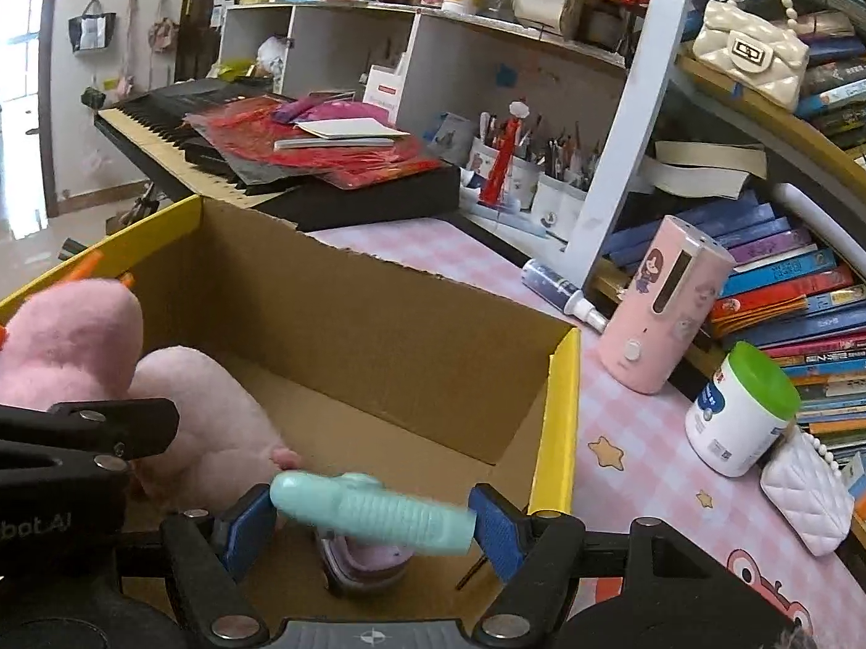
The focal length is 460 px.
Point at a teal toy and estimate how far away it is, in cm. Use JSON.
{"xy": [350, 503], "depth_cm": 12.7}
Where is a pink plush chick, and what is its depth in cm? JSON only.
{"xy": [72, 345], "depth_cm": 12.4}
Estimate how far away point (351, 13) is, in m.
0.836
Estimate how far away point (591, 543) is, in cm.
8.3
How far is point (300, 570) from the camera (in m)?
0.225
